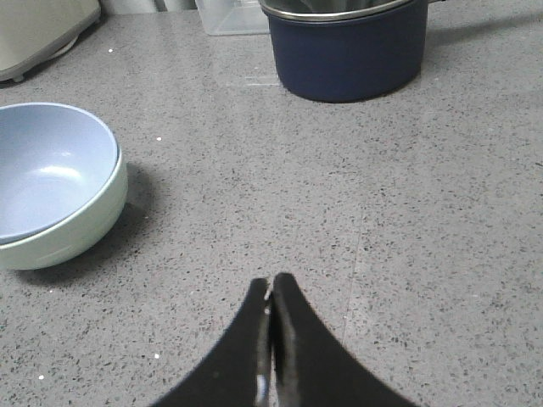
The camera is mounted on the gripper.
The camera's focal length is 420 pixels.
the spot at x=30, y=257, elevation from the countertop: 1.5 inches
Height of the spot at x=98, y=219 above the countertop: 1.4 inches
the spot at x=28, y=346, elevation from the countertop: 0.0 inches
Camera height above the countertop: 9.4 inches
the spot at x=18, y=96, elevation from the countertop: 0.0 inches
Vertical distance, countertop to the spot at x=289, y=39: 2.4 inches
